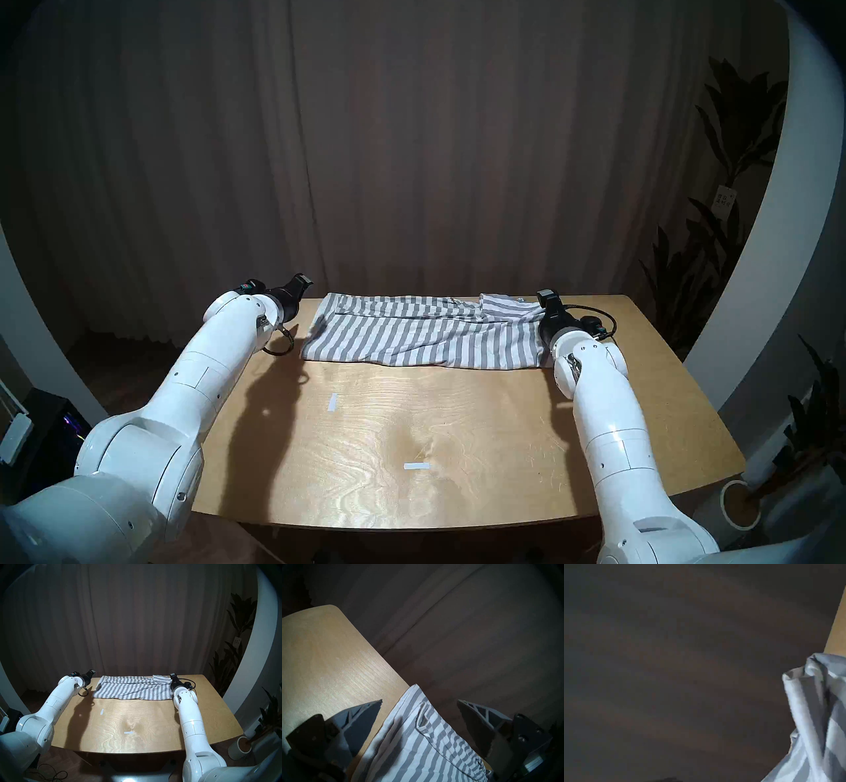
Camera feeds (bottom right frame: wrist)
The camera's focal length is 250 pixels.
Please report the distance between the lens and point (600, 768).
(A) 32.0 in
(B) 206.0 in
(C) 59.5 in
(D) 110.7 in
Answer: (A)
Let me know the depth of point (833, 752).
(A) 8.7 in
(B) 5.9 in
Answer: (B)
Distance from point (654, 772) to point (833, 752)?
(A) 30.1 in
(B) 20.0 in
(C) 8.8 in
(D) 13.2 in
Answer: (A)
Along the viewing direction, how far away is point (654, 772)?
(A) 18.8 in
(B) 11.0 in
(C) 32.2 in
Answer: (C)
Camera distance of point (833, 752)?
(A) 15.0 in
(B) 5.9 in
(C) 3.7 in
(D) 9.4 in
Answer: (B)
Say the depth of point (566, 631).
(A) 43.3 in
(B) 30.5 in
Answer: (B)
